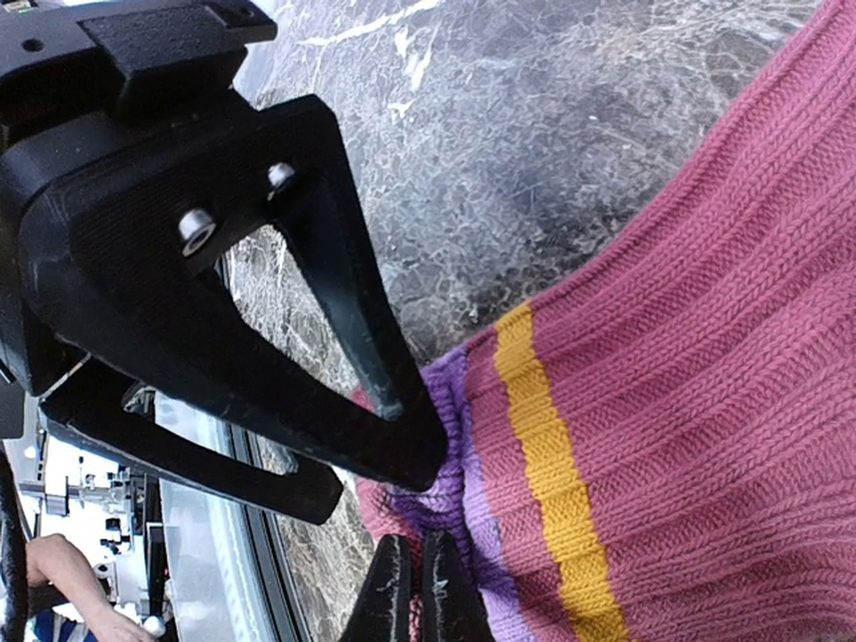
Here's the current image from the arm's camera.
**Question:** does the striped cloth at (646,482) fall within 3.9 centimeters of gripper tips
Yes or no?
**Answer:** no

